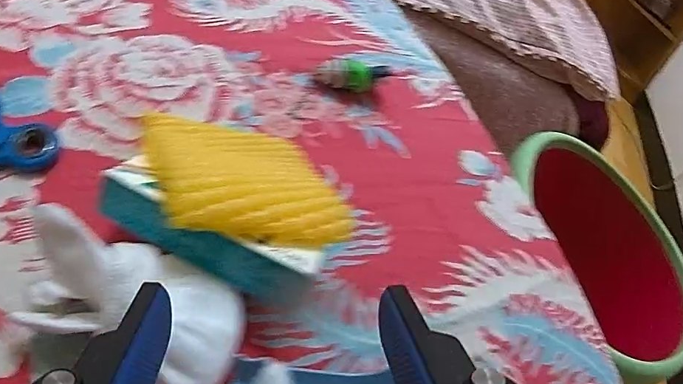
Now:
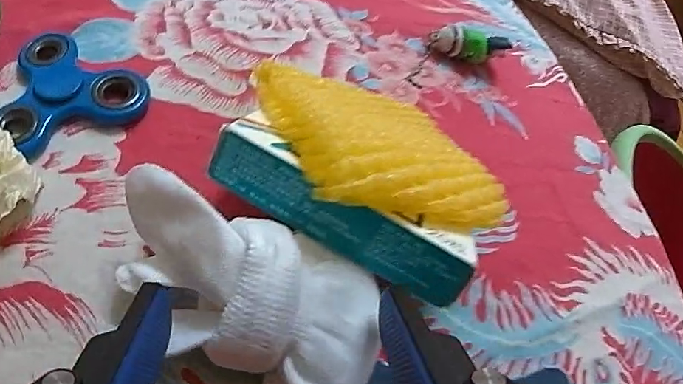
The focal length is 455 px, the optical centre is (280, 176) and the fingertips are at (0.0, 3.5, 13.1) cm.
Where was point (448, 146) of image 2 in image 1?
[299, 175]
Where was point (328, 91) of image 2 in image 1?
[197, 135]
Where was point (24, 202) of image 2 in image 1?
out of view
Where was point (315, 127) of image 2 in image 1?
[171, 169]
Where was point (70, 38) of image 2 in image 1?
out of view
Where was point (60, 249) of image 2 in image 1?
out of view
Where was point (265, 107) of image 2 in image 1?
[143, 152]
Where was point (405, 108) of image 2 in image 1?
[272, 143]
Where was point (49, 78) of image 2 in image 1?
out of view
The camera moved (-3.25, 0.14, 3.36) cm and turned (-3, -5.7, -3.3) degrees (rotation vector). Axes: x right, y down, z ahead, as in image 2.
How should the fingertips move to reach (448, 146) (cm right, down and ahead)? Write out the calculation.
In image 1: (299, 175)
Lens distortion: too large to triangulate
Depth ≈ 15.9 cm
Right of the camera ≈ 6.2 cm
Down from the camera ≈ -1.1 cm
From the fingertips = (right, down, depth) − fingertips = (6.2, -1.1, 15.9) − (0.0, 3.5, 13.1) = (6.2, -4.6, 2.8) cm
If I closed now, would that point be between the fingertips? no
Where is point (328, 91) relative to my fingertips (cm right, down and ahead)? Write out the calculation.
In image 1: (197, 135)
Lens distortion: small
Without the rotation = (197, 135) rotated by (3, 5.7, 3.3) degrees = (246, 108)
Shift in x = 246 − 328 = -82 px
Pixels from centre = 246 − 280 = -34 px
Depth = (focal length × move right − pixels from centre × move ahead) ÷ shift = (455 × (-3.25) − (-34) × 3.36) ÷ (-82) = (-1478.75 − (-114.24)) ÷ (-82) = -1364.51 ÷ (-82) = 16.6 cm
Right of the camera = (x − centre x) × depth ÷ focal length = (328 − 280) × 16.6 ÷ 455 = 1.8 cm
Down from the camera = (y − centre y) × depth ÷ focal length = (91 − 176) × 16.6 ÷ 455 = -3.1 cm
From the fingertips = (right, down, depth) − fingertips = (1.8, -3.1, 16.6) − (0.0, 3.5, 13.1) = (1.8, -6.6, 3.5) cm
If I closed now, would that point be between the fingertips? no
